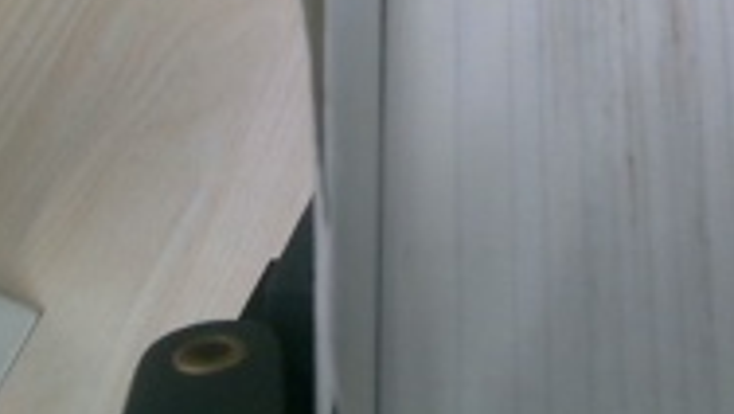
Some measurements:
Input: What's the camera's distance to the point at <724, 298>? No need to be exact. Tell me briefly.
Output: 6 centimeters, roughly.
Input: what depth is the point at <240, 236> at
No need to be exact. Tell me briefly.
Output: Maybe 27 centimeters.
Input: How much distance separates the camera from the point at <298, 181>? No need to be exact. Answer in a sentence.
Output: I'd say 27 centimeters.
Input: In terms of distance from the camera, does the point at <443, 290> exceed the point at <40, 361>? True or false?
Output: false
Input: What's the 3D distance the point at <29, 205> to the point at <368, 248>? No need to be exact. Tell me briefly.
Output: Looks like 23 centimeters.
